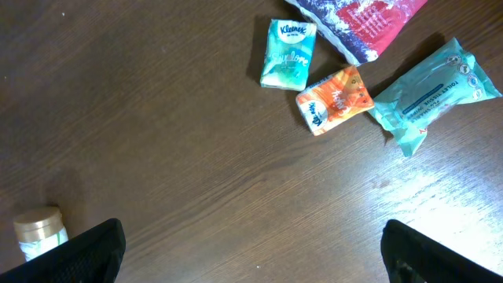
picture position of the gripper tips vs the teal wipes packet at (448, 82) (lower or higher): lower
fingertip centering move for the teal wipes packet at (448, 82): 0.212 meters right, then 0.016 meters up
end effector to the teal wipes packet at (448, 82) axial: 0.202 meters
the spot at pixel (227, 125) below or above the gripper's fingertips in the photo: above
